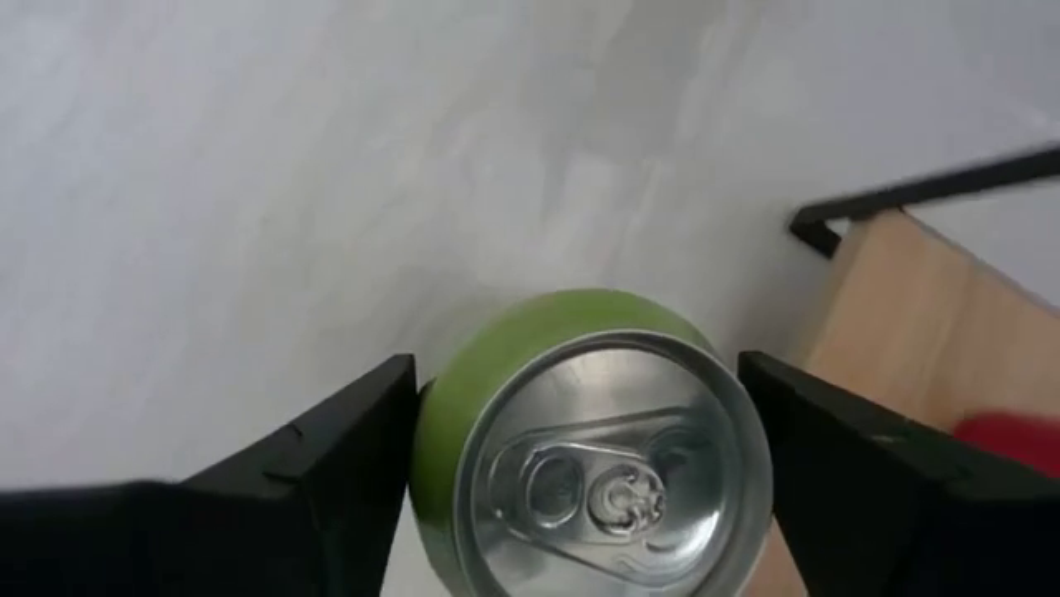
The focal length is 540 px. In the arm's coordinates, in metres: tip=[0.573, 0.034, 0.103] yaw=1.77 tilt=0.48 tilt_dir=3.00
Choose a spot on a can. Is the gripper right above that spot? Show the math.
Can: at (590, 483)
Spot straight below the gripper: (581, 391)
Offset right in the picture ≈ -0.004 m
Offset up in the picture ≈ -0.014 m
Picture right, in the arm's axes = (cos(yaw), sin(yaw)) = (cos(1.77), sin(1.77)) = (-0.198, 0.980)
Picture up, in the arm's axes = (-sin(yaw), cos(yaw)) = (-0.980, -0.198)
Move = offset right × picture right + offset up × picture up = -0.004 × (-0.198, 0.980) + (-0.014) × (-0.980, -0.198) = (0.015, -0.001) m
Target = tip + move = (0.573, 0.034) + (0.015, -0.001) = (0.588, 0.033) m
Length of the move = √(0.015² + (-0.001)²) = 0.015 m
Lined up (within 0.02 m)? 0.015 < 0.02, so yes
